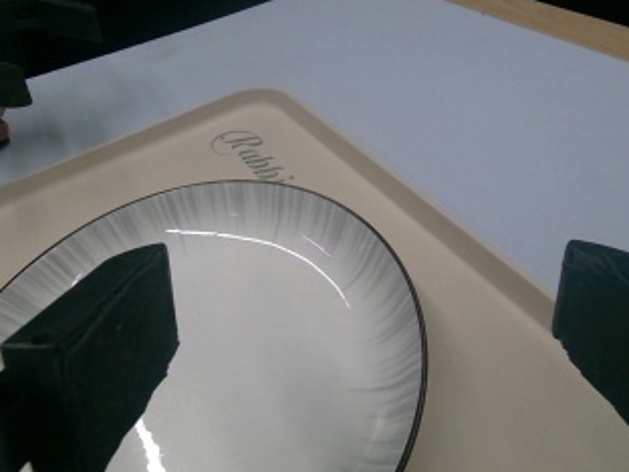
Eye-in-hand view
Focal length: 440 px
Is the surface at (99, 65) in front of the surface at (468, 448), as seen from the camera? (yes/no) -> no
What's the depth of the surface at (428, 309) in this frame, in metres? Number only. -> 0.19
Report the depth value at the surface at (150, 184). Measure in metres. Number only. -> 0.29
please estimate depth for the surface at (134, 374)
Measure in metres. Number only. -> 0.08
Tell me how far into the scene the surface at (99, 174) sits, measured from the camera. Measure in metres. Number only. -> 0.30
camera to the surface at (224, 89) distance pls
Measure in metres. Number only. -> 0.36
